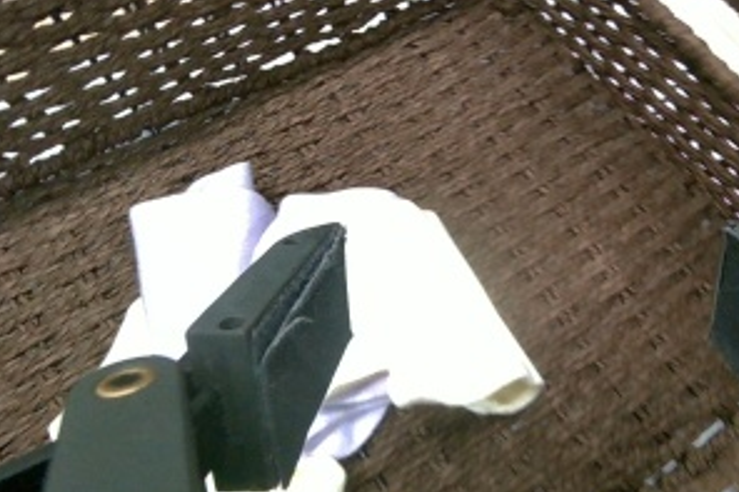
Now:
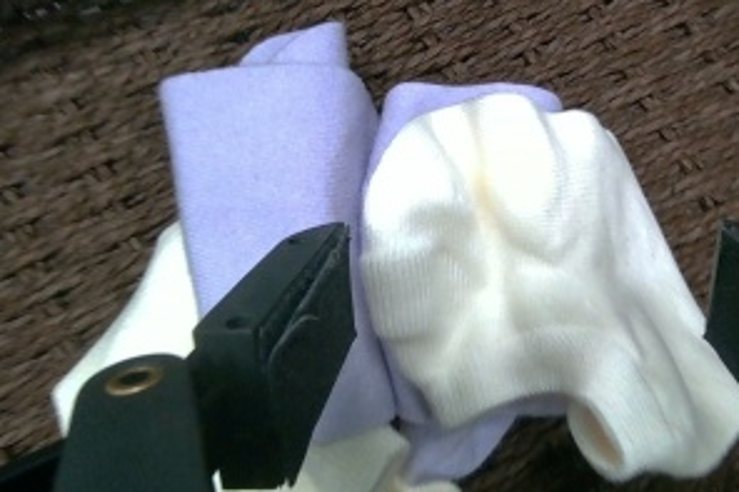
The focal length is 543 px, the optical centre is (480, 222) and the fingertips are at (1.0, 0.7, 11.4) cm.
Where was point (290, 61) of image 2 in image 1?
[221, 185]
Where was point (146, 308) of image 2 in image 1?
[116, 357]
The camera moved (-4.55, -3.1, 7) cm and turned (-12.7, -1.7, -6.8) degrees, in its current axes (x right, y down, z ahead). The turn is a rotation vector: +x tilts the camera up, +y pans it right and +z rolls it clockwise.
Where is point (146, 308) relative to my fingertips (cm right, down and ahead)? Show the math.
Match in image 1: (116, 357)
Lens distortion: small
With the camera's turn undone = (116, 357) rotated by (12.7, 1.7, 6.8) degrees = (140, 192)
Disparity in y = 192 - 308 = -116 px
Pixels from centre = 192 - 222 = -30 px
Depth = (focal length * move down - pixels from centre * move ahead) / disparity = (543 * (-3.1) - (-30) * 7) / (-116) = (-1683.3 - (-210)) / (-116) = -1473.3 / (-116) = 12.7 cm
Right of the camera = (x - centre x) * depth / focal length = (146 - 480) * 12.7 / 543 = -7.8 cm
Down from the camera = (y - centre y) * depth / focal length = (308 - 222) * 12.7 / 543 = 2.0 cm
From the fingertips = (right, down, depth) - fingertips = (-7.8, 2.0, 12.7) - (1.0, 0.7, 11.4) = (-8.8, 1.3, 1.3) cm
If I closed now, would that point be between the fingertips? no
